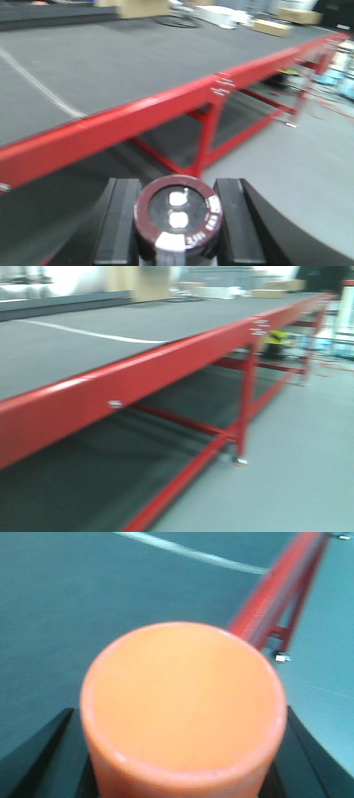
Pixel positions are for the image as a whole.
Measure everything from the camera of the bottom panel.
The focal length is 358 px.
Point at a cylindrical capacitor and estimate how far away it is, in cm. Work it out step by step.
Position in the image: (184, 701)
Endpoints: (81, 719), (286, 719)
Span in pixels = 286 - 81 = 205 px
Real span ≈ 4.6 cm
Depth = focal length × real span / span in pixels = 358 × 4.6 / 205 = 8.0 cm
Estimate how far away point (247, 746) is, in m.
0.077
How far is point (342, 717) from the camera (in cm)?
130.6
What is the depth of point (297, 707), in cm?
133.4
